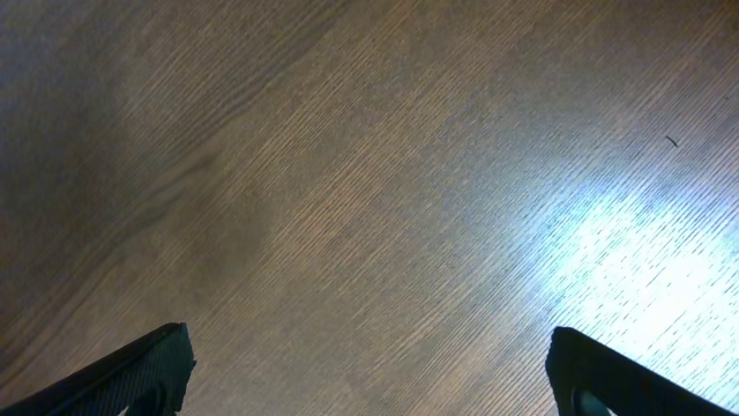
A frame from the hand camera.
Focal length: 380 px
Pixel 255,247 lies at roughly 10.3 inches from the camera.
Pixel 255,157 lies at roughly 10.2 inches from the camera.
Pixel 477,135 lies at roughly 10.0 inches from the camera.
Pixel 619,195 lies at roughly 9.8 inches from the camera.
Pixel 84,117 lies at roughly 10.4 inches from the camera.
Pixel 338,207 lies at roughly 10.2 inches from the camera.
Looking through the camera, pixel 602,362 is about 2.9 inches away.
